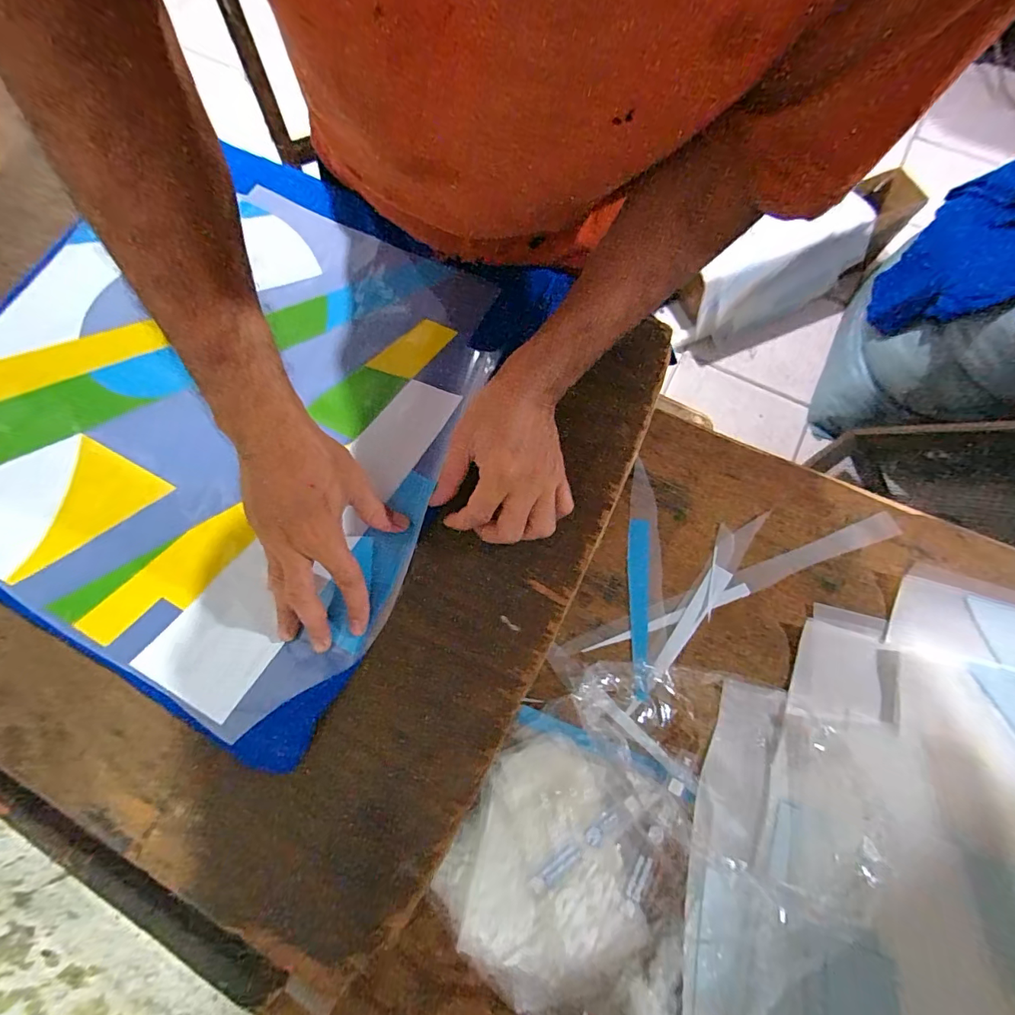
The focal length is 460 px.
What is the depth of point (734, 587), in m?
0.41
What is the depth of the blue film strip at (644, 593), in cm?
41.6
